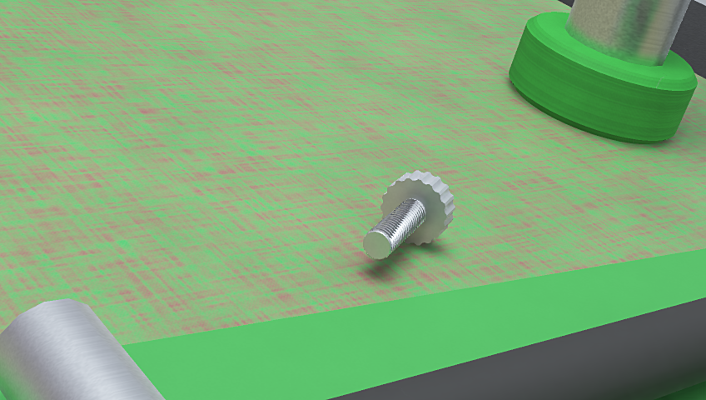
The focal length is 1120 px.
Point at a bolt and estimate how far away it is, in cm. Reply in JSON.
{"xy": [410, 214], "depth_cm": 36.8}
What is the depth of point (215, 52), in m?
0.495
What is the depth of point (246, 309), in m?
0.319
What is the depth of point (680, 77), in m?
0.541
